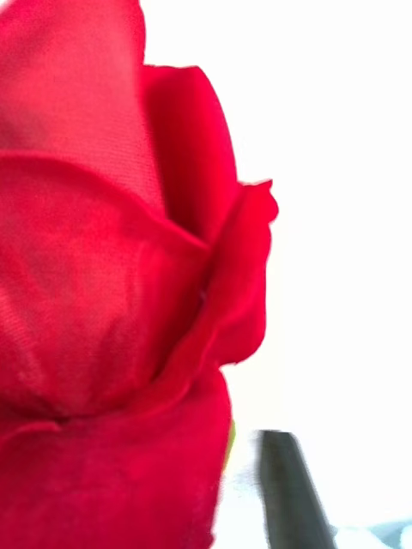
[request] Determine the distance from pixel (313, 425) to pixel (172, 46). Report lengths in millimetres.
[reply] Roughly 108 mm
[request] Depth of pixel (257, 122) from the viewer, in millimetres?
[reply] Roughly 82 mm
[request] How far back from the lens is pixel (172, 46), in millimetres?
[reply] Roughly 80 mm
[request] what depth is pixel (349, 87) at
Report lengths in millimetres.
[reply] Roughly 79 mm
[request] depth of pixel (320, 406)
Report lengths in millimetres.
[reply] Roughly 97 mm
[request] Compute the norm of the vector from pixel (257, 122) to pixel (320, 406). Report lengths in millimetres.
[reply] Roughly 80 mm
[request] From the camera, how far is pixel (238, 145), in millimetres?
[reply] Roughly 83 mm
